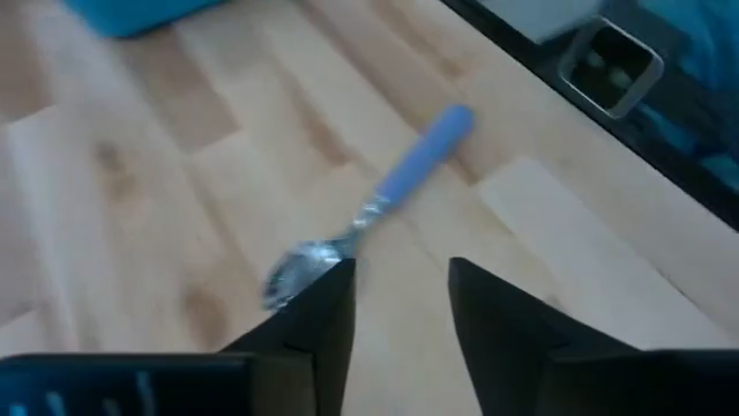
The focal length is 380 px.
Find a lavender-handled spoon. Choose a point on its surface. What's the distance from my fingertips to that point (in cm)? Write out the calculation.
Where the fingertips would meet: pixel (406, 276), depth: about 11.0 cm
Lavender-handled spoon: pixel (375, 207), depth: about 20.7 cm
Forward = object depth - fingertip depth = 20.7 - 11.0 = 9.7 cm
Right of the fingertips: about -0.8 cm
Down from the fingertips: about -2.1 cm
Straight-line distance = sqrt(forward^2 + right^2 + down^2) = sqrt(9.7^2 + (-0.8)^2 + (-2.1)^2) = 10.0 cm
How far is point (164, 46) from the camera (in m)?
0.28
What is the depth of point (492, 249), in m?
0.20
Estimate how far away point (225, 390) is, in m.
0.04
